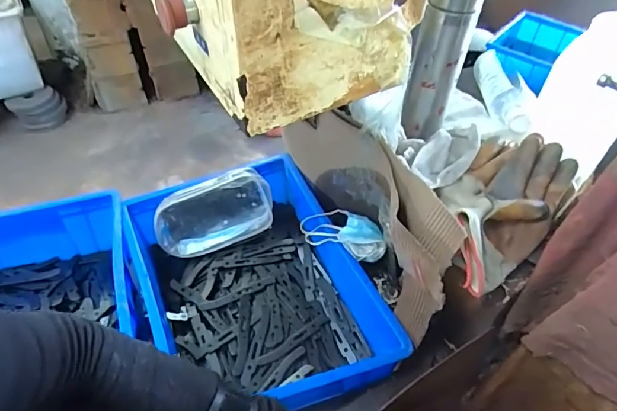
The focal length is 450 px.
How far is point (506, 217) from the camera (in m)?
0.47
